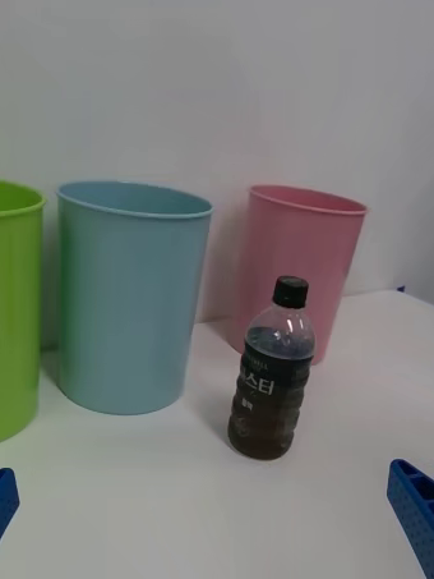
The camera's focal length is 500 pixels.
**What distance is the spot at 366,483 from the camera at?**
17.9 inches

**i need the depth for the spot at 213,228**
27.7 inches

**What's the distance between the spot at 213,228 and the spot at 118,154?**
7.1 inches

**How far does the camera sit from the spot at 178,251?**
17.8 inches

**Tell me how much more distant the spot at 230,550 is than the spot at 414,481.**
9.0 inches

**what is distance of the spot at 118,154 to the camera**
22.6 inches

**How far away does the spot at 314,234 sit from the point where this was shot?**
23.2 inches

